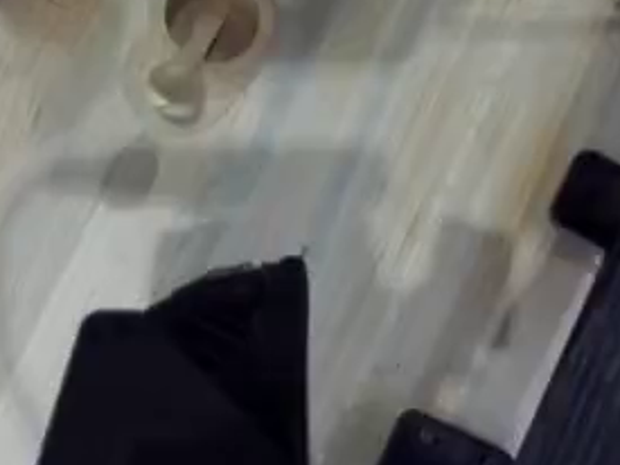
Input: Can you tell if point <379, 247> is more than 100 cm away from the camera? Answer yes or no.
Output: No.
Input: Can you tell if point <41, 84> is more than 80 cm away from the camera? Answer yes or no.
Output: No.
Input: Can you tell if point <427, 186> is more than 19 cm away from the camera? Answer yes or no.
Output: Yes.
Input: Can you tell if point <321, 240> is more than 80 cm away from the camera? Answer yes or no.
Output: No.
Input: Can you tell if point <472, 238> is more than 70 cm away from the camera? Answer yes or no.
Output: No.
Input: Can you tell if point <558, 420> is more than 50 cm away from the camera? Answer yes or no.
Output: Yes.
